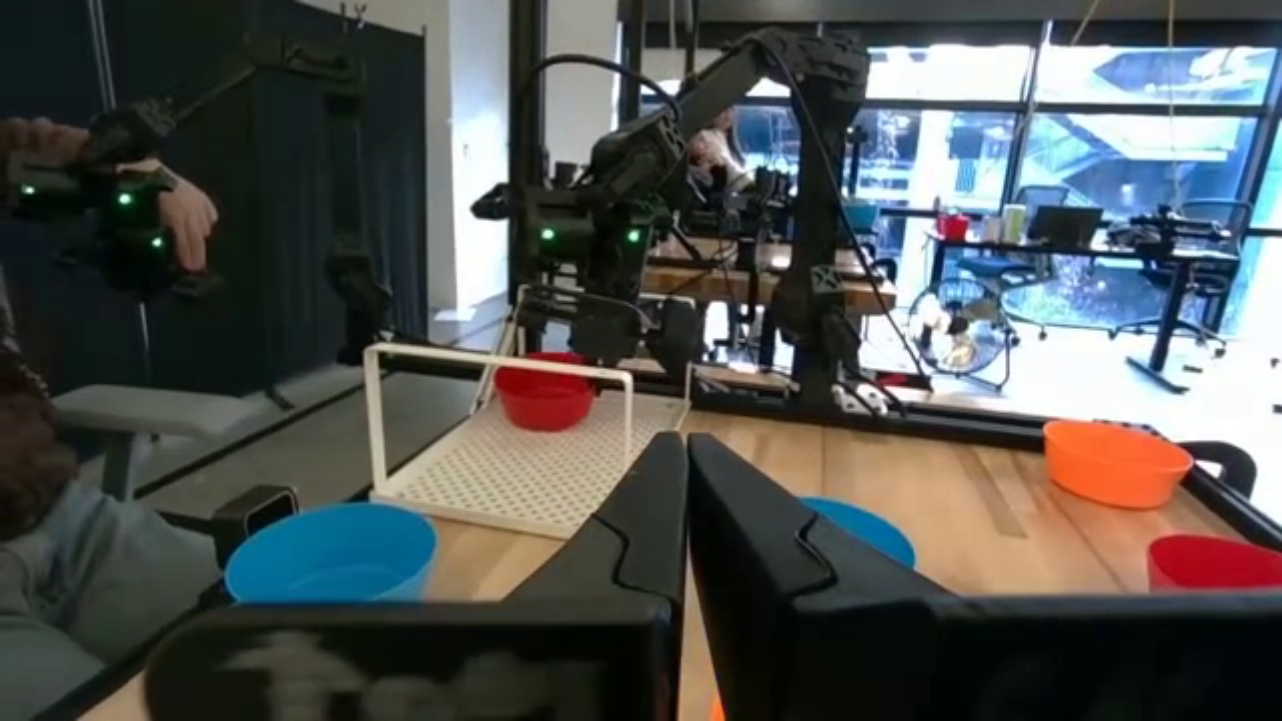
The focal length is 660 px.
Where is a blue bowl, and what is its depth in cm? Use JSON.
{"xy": [345, 553], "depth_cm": 44.4}
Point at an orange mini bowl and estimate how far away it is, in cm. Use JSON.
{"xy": [1114, 463], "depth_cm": 59.1}
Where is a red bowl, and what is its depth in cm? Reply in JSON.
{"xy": [545, 399], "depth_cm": 70.8}
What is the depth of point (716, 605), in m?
0.089
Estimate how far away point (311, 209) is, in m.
3.144
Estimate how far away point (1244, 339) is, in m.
4.133
